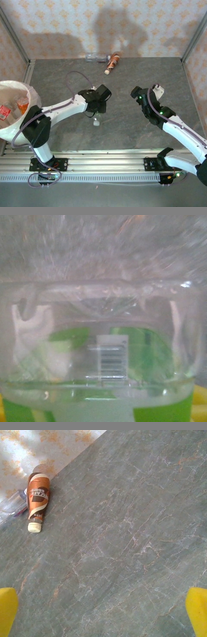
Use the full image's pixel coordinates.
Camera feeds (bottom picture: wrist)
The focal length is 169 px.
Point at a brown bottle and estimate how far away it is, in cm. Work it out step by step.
Location: (37, 499)
Opposite edges: (38, 471), (38, 532)
Span in pixels = 532 - 471 = 61 px
True span ≈ 16.9 cm
Depth = focal length · true span / span in pixels = 169 · 16.9 / 61 = 46.8 cm
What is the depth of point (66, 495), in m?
0.460
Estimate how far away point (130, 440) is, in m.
0.418
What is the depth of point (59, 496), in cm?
47.2
